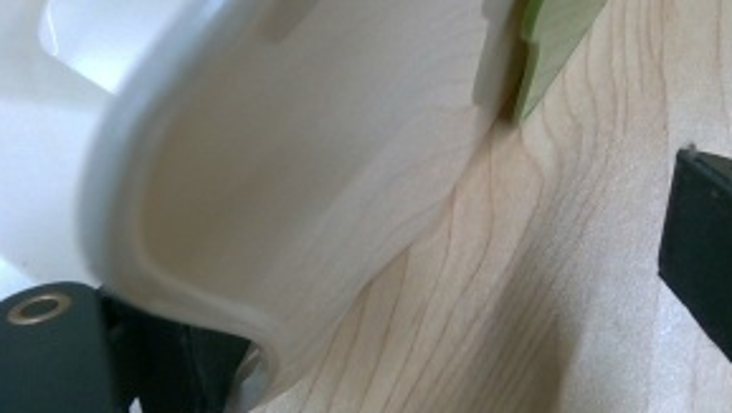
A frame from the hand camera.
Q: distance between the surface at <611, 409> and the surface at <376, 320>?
5.9 centimeters
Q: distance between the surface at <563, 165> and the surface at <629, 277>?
3.3 centimeters
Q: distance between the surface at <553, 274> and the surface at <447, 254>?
2.7 centimeters
